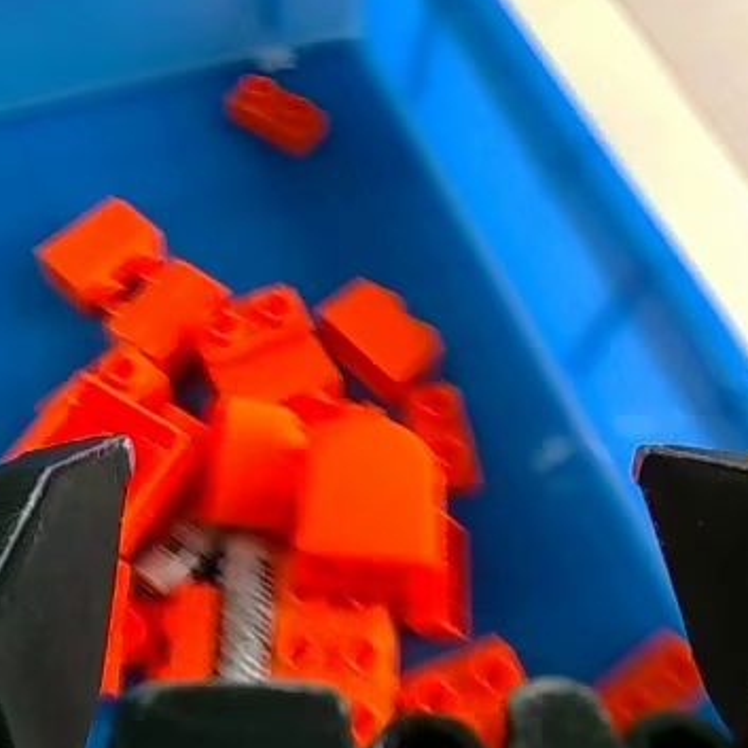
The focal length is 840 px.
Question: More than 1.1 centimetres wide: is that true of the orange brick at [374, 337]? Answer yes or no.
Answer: yes

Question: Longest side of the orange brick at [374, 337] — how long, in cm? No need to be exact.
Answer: around 3 centimetres

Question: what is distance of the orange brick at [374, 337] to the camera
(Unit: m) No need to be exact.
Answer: around 0.23 metres

